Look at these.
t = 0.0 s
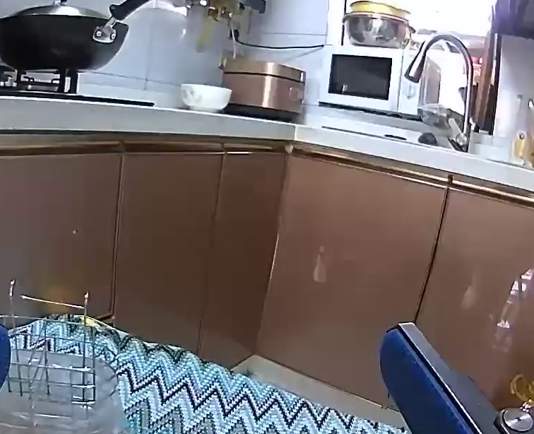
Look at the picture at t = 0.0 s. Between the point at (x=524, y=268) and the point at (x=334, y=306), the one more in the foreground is the point at (x=524, y=268).
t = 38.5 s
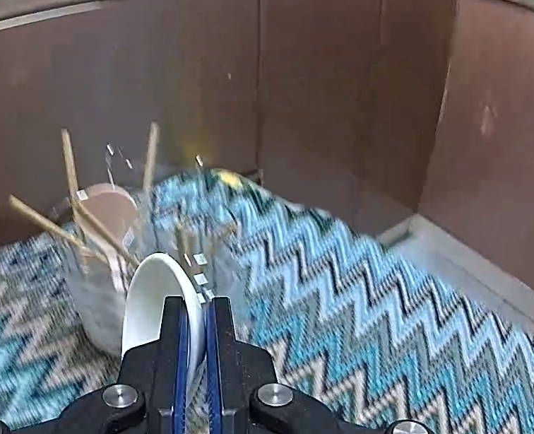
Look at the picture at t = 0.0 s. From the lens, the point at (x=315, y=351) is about 49.0 in away.
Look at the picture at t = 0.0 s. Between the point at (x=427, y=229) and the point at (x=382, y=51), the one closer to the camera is the point at (x=427, y=229).
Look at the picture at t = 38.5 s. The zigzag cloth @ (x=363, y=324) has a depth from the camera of 16.7 in.
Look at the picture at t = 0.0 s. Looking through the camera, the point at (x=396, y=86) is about 59.9 in away.
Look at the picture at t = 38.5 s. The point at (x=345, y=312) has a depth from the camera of 17.1 in.
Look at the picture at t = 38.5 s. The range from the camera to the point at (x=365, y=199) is 40.2 in.
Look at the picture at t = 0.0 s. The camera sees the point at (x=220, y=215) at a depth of 39.1 in.
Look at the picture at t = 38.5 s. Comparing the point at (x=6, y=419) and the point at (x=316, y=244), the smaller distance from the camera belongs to the point at (x=6, y=419).
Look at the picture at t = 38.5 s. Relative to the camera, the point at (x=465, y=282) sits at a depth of 44.5 in.
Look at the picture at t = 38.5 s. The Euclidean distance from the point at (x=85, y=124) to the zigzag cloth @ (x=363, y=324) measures 15.7 in.
